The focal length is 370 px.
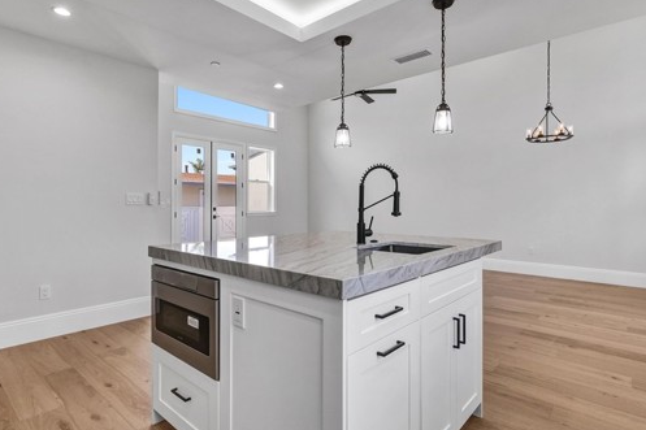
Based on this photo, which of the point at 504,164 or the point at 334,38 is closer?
the point at 334,38

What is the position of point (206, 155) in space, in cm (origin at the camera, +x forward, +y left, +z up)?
(607, 195, 100)

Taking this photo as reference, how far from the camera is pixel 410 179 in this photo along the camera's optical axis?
6616 millimetres

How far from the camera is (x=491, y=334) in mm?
3308

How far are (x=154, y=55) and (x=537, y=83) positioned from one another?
5.17 m

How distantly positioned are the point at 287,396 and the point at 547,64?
5.89 metres

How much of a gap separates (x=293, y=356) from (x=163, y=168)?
488 centimetres

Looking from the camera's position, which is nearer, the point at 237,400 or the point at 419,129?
the point at 237,400

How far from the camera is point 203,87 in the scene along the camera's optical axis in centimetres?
494

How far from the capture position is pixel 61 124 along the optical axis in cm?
332

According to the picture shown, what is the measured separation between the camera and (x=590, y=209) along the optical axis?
16.7ft

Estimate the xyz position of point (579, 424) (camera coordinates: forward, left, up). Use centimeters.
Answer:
(205, -135, -110)

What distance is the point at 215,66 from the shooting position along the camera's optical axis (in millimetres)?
4095

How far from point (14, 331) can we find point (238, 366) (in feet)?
9.22

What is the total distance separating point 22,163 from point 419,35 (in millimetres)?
3613

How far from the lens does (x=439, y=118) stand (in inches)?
98.1

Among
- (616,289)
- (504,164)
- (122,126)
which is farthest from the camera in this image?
(504,164)

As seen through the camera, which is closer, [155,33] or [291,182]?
[155,33]

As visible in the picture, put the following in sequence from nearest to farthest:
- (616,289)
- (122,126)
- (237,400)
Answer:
(237,400) → (122,126) → (616,289)

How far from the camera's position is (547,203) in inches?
213

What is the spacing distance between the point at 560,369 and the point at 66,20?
4.56 m

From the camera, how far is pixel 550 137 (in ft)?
14.5

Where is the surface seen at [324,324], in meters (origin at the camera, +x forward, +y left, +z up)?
(1.19, 0.00, -0.34)
